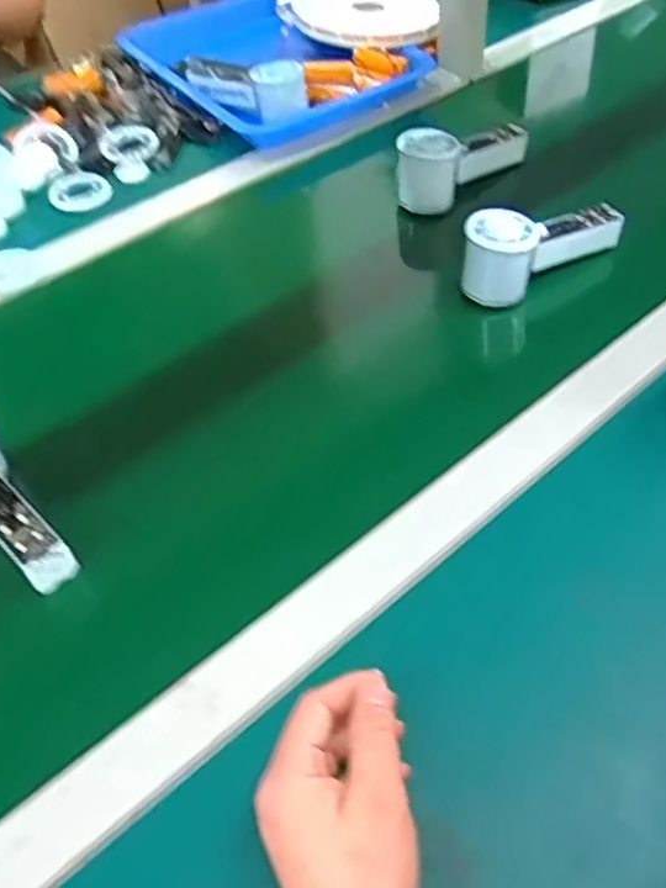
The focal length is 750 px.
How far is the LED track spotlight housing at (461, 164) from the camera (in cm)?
73.0
